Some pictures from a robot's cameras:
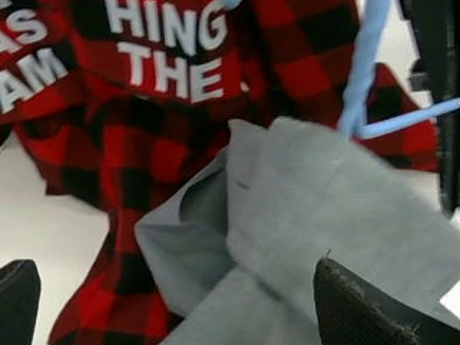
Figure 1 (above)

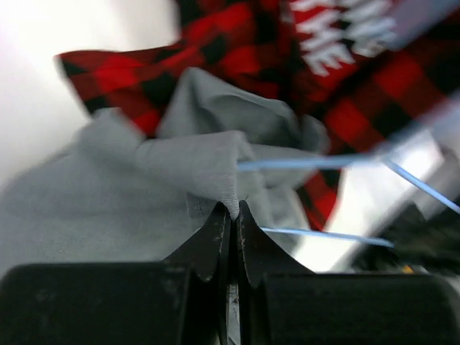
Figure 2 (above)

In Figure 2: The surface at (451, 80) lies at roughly 28.5 cm from the camera.
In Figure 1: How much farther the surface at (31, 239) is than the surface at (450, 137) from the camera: 31.8 cm.
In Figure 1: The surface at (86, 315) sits 49.9 cm from the camera.
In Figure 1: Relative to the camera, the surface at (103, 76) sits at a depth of 47.8 cm.
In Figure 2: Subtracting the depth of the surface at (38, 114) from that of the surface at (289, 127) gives 6.7 cm.
